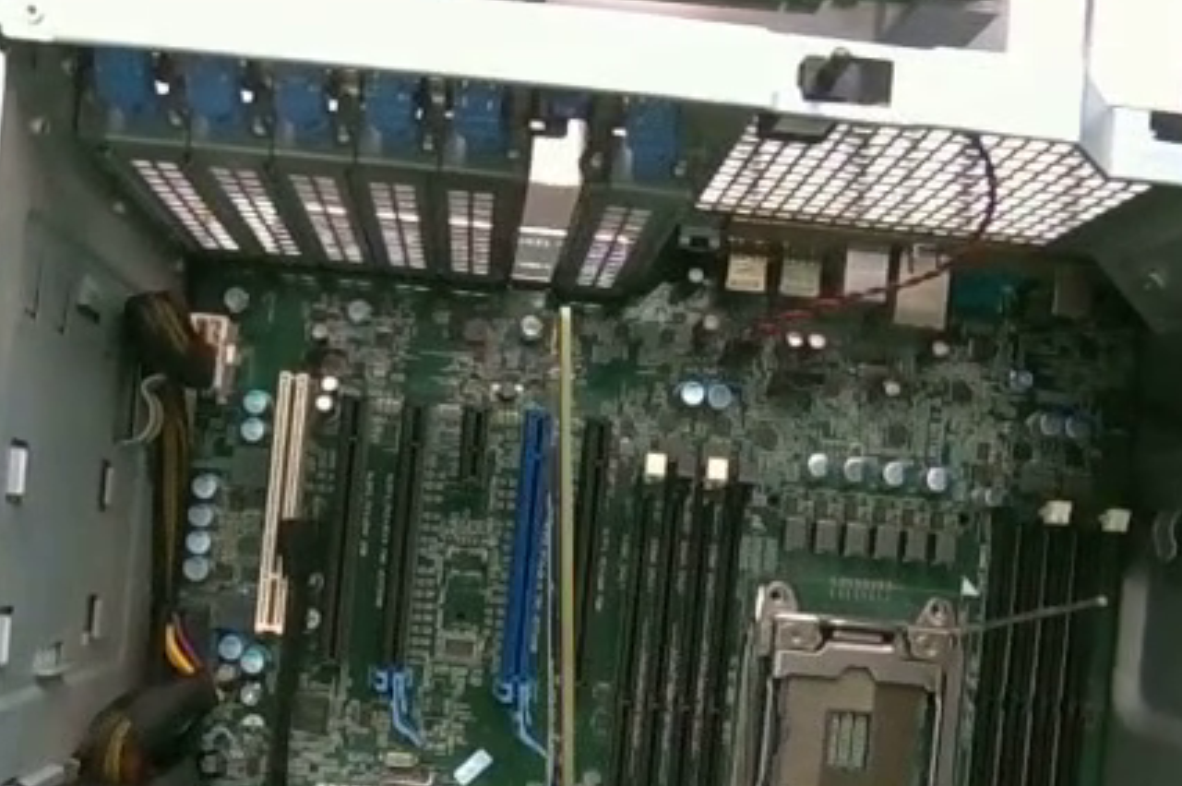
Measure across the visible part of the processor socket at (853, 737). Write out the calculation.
Real span ≈ 7.8 cm
Edge pixels: (738, 730), (957, 744)
Apparent span = √((957 - 738)² + (744 - 730)²) = 219 px
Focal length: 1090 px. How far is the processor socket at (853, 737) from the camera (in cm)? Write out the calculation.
Distance from the camera = focal length · real span / apparent span = 1090 · 7.8 / 219 = 38.8 cm
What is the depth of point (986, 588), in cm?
37.6
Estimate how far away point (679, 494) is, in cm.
36.7
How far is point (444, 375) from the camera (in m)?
0.372
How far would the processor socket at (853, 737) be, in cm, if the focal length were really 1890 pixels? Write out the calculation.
Distance from the camera = focal length · real span / apparent span = 1890 · 7.8 / 219 = 67.3 cm
